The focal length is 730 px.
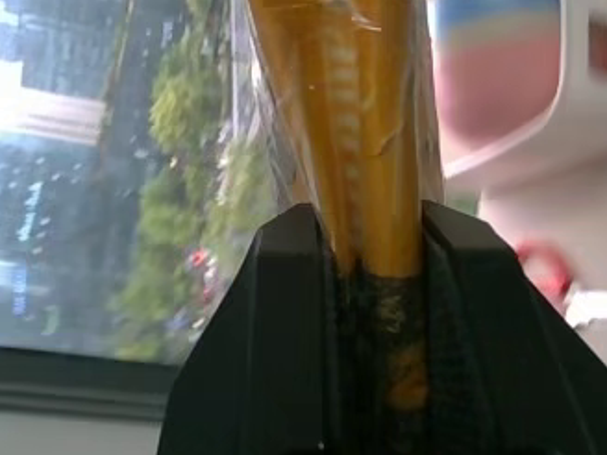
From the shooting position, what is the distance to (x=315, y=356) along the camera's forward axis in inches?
2.57

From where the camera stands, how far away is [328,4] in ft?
0.253

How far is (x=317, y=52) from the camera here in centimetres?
7.8

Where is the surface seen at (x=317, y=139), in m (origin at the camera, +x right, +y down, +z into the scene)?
(0.001, -0.010, 0.079)

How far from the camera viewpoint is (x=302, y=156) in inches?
3.15

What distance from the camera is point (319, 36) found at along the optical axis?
0.078 metres

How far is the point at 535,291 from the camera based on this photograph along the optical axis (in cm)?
7.4

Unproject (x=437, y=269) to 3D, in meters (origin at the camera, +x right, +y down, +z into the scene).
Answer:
(0.014, 0.004, 0.076)

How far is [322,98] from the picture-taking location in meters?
0.078

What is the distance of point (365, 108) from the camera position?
7.7cm

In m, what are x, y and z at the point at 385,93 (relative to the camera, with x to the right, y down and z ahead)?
(0.009, -0.014, 0.077)

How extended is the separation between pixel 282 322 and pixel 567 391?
0.026 meters

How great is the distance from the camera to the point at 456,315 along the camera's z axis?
7.1cm
